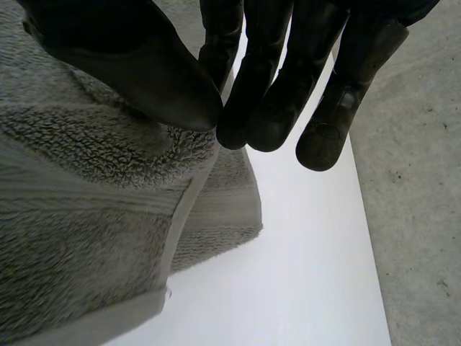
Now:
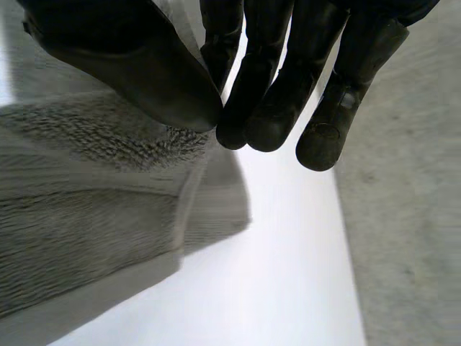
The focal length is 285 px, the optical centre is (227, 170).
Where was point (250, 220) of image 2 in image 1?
[261, 227]
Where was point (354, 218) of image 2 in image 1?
[380, 221]
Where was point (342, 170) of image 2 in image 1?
[366, 169]
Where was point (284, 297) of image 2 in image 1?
[302, 310]
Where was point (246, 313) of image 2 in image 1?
[259, 330]
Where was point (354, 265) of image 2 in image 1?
[380, 273]
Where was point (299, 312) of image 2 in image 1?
[319, 327]
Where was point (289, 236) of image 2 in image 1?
[309, 242]
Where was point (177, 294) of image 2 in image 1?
[177, 311]
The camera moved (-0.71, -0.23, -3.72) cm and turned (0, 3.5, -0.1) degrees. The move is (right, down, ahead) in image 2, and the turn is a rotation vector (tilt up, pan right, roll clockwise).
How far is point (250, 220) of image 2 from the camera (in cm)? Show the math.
In image 1: (261, 227)
Lens distortion: small
With the camera's turn undone = (261, 227) rotated by (0, -3.5, 0.1) degrees = (243, 227)
Shift in x = 243 - 250 = -7 px, too small to triangulate
Depth: about 36.1 cm
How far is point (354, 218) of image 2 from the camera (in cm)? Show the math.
In image 1: (380, 221)
Lens distortion: small
With the camera's turn undone = (380, 221) rotated by (0, -3.5, 0.1) degrees = (358, 220)
Shift in x = 358 - 354 = 4 px, too small to triangulate
Depth: about 63.2 cm
